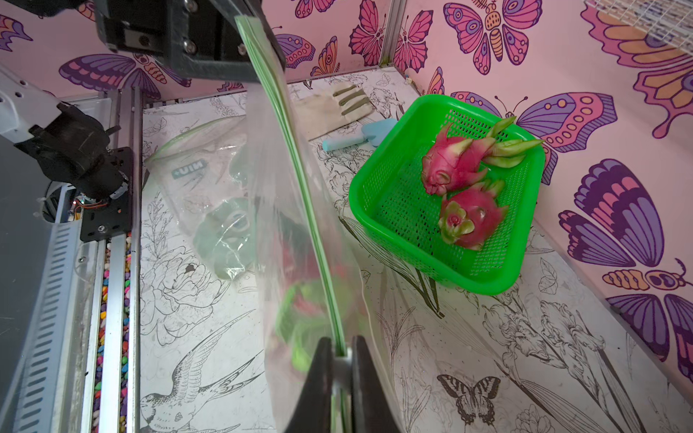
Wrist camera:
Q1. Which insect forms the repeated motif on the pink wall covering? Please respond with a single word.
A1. Butterfly

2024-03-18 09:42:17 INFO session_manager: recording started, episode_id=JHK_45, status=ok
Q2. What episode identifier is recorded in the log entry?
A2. JHK_45

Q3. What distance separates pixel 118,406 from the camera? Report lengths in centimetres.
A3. 30.5 centimetres

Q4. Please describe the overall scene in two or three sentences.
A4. A robotic gripper is positioned over a white surface decorated with line drawings of birds, flowers and butterflies, and a translucent plastic bag with a green-striped edge hangs in the foreground. A green plastic basket containing pink dragon fruit rests on the surface, with a pale blue tool and a beige item with finger-like prongs lying nearby. Pink coverings printed with purple and orange butterflies surround the area, and metal rails run along the left side.

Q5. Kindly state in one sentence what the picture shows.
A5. The picture shows a robotic workspace in which a clear plastic bag hangs in front of the camera beside a green basket of dragon fruit on an illustrated white surface.

